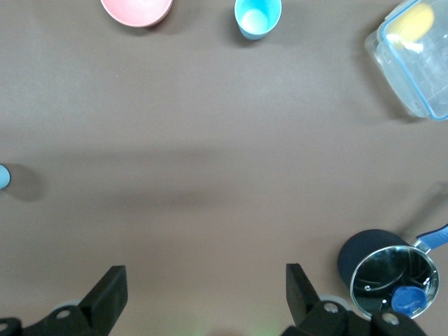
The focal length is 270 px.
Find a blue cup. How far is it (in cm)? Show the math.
Location: (257, 17)
Endpoints: (236, 20), (278, 20)
Size in the image = 278 − 236 = 42 px
True size ≈ 7.5 cm
Depth = focal length × true size ÷ size in the image = 270 × 7.5 ÷ 42 = 48.2 cm
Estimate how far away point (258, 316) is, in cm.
65.5
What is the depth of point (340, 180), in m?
0.58
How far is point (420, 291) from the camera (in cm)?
48.5
